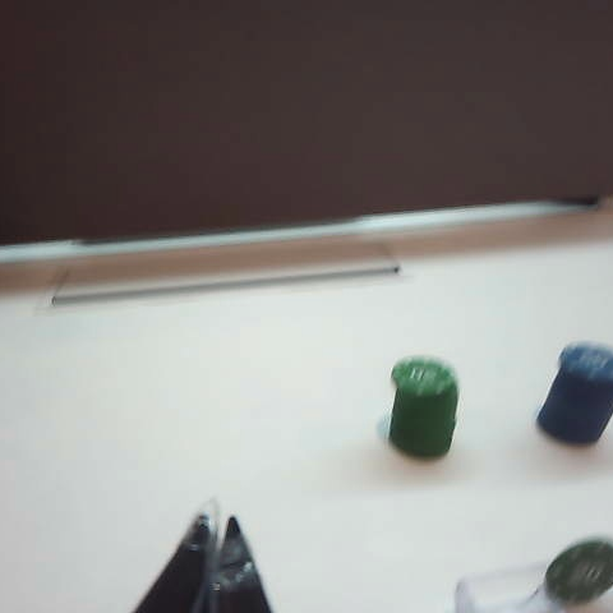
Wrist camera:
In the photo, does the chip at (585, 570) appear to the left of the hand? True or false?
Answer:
False
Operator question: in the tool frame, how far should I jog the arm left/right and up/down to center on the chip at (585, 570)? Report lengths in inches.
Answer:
right 6.0, then down 6.1
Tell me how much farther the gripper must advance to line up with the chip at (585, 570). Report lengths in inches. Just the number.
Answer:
4.4
